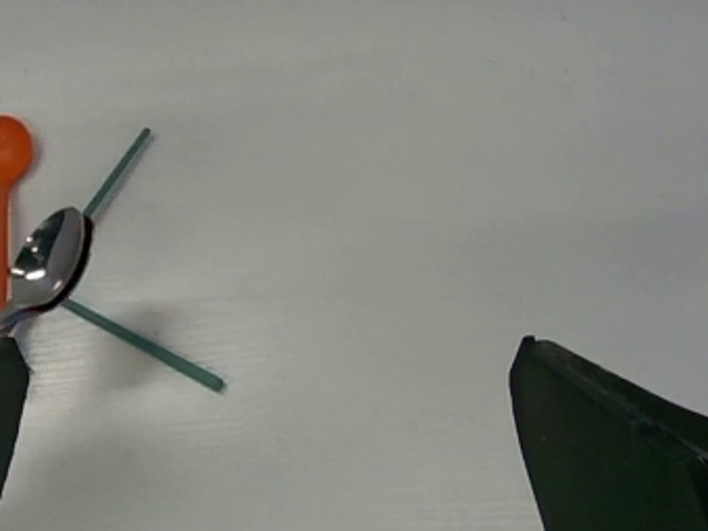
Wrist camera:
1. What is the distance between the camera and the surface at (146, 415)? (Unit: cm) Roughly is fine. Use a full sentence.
The range from the camera to the surface at (146, 415) is 44 centimeters.
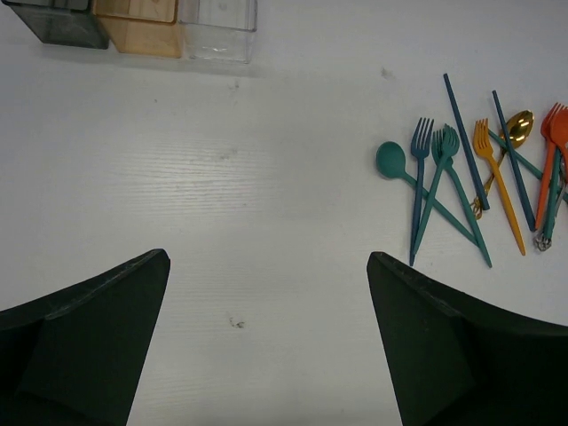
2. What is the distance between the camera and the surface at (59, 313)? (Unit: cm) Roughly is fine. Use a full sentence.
The range from the camera to the surface at (59, 313) is 8 centimeters.
